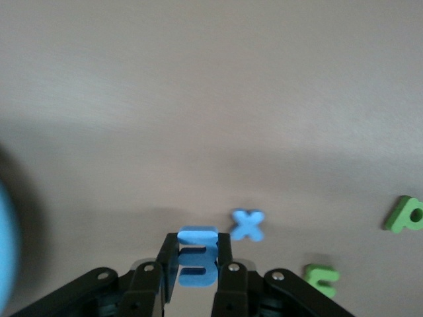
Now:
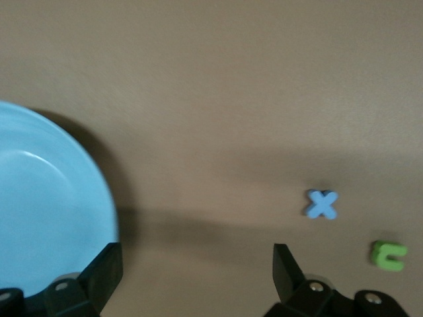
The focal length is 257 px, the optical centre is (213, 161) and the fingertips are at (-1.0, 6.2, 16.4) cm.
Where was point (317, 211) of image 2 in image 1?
[242, 232]
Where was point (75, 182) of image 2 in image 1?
out of view
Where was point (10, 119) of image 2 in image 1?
out of view
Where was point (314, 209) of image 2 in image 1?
[238, 230]
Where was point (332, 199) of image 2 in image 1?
[258, 219]
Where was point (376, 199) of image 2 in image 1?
[307, 220]
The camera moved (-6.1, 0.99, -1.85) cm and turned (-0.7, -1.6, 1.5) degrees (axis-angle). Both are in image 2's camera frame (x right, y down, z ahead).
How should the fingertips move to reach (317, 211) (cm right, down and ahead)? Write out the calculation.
Same point in image 1: (242, 232)
Lens distortion: small
Corrected for the turn = (242, 232) rotated by (0.7, 1.6, -1.5) degrees = (251, 228)
Disparity in x = 251 - 317 = -66 px
Pixels from centre = 251 - 213 = 38 px
Depth = (focal length · move right - pixels from centre · move ahead) / disparity = (257 · (-6.1) - 38 · (-1.85)) / (-66) = (-1567.7 - (-70.3)) / (-66) = -1497.4 / (-66) = 22.7 cm
Right of the camera = (x - centre x) · depth / focal length = (317 - 213) · 22.7 / 257 = 9.2 cm
Down from the camera = (y - centre y) · depth / focal length = (211 - 161) · 22.7 / 257 = 4.4 cm
From the fingertips = (right, down, depth) - fingertips = (9.2, 4.4, 22.7) - (-1.0, 6.2, 16.4) = (10.2, -1.8, 6.3) cm
Between the fingers? no
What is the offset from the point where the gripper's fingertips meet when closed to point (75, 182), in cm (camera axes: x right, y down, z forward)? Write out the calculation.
Same point in image 1: out of view, so can't triangulate
Depth ≈ 21.6 cm
Right of the camera ≈ -11.8 cm
Down from the camera ≈ 1.8 cm
From the fingertips = (right, down, depth) - fingertips = (-11.8, 1.8, 21.6) - (-1.0, 6.2, 16.4) = (-10.8, -4.4, 5.2) cm
Between the fingers? no
